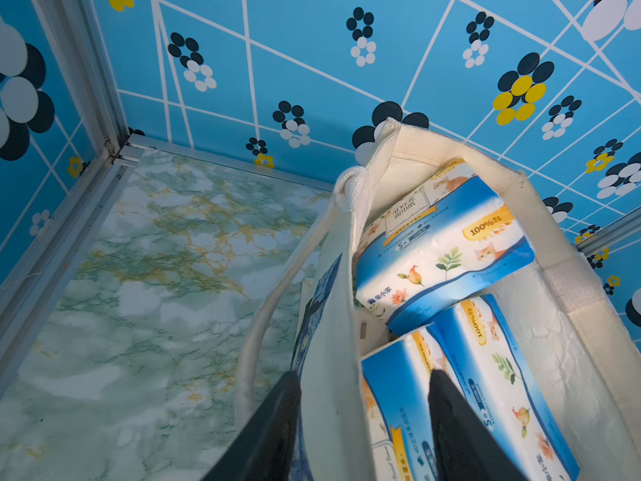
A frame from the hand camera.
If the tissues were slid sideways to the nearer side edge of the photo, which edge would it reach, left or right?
right
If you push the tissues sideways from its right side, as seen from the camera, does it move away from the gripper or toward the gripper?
toward the gripper
